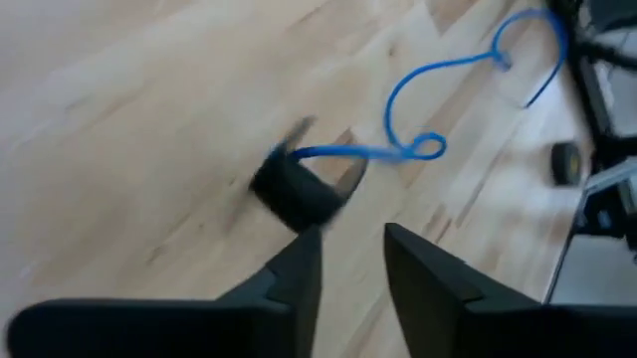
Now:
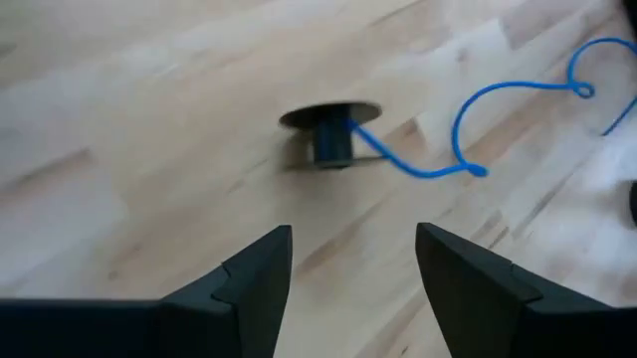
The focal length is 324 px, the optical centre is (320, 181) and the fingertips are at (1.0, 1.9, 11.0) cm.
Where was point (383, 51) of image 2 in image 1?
[310, 55]
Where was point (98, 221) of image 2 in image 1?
out of view
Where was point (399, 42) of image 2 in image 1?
[325, 43]
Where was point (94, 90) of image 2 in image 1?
out of view
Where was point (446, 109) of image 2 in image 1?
[380, 108]
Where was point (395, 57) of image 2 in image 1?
[322, 60]
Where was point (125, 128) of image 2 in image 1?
out of view
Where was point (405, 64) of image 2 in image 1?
[334, 68]
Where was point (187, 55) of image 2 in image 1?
[60, 110]
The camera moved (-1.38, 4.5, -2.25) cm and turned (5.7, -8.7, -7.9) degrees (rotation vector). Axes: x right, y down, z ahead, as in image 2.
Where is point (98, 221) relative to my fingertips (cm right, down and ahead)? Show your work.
In image 1: out of view, so can't triangulate
Depth by eye ≈ 18.3 cm
Right of the camera ≈ -12.7 cm
Down from the camera ≈ 2.3 cm
From the fingertips = (right, down, depth) - fingertips = (-12.7, 2.3, 18.3) - (1.0, 1.9, 11.0) = (-13.7, 0.4, 7.3) cm
Between the fingers? no
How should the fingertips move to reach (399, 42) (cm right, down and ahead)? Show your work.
In image 1: (325, 43)
Lens distortion: small
Corrected for the turn = (325, 43) rotated by (-5.7, 8.7, 7.9) degrees = (390, 83)
Disparity in y = 83 - 42 = 41 px
Pixels from centre = 83 - 181 = -98 px
Depth = (focal length * move down - pixels from centre * move ahead) / disparity = (324 * 4.5 - (-98) * (-2.25)) / 41 = (1458 - 220.5) / 41 = 1237.5 / 41 = 30.2 cm
Right of the camera = (x - centre x) * depth / focal length = (399 - 320) * 30.2 / 324 = 7.4 cm
Down from the camera = (y - centre y) * depth / focal length = (42 - 181) * 30.2 / 324 = -13.0 cm
From the fingertips = (right, down, depth) - fingertips = (7.4, -13.0, 30.2) - (1.0, 1.9, 11.0) = (6.4, -14.9, 19.2) cm
Between the fingers? no
